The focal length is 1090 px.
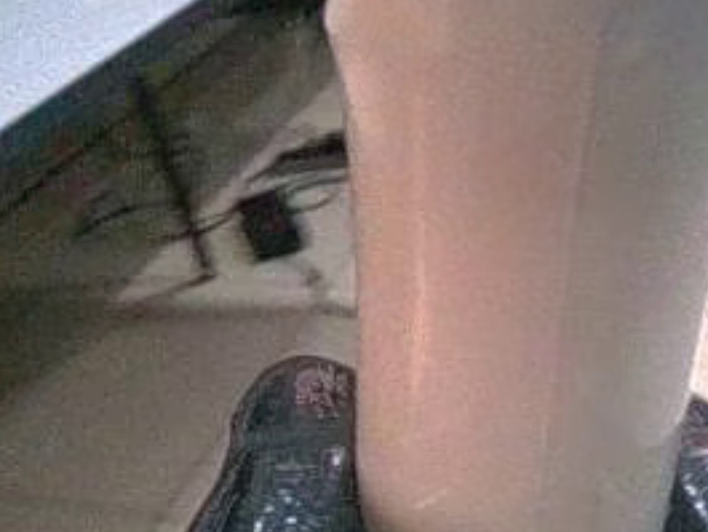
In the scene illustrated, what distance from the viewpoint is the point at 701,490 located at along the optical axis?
0.074 meters

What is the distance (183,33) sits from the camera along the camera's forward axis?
67.0 cm

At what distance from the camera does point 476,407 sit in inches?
2.40

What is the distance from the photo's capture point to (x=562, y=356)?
0.059m

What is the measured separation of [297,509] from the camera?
0.222 ft

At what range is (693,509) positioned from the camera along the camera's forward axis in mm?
73

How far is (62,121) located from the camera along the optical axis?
0.575m

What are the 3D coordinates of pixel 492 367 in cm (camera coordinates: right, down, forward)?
(0.8, 0.6, 5.9)

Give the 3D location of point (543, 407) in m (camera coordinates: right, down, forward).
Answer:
(0.011, 0.008, 0.060)

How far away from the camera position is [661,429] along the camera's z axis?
0.209 ft

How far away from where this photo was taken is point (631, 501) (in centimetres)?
6.5
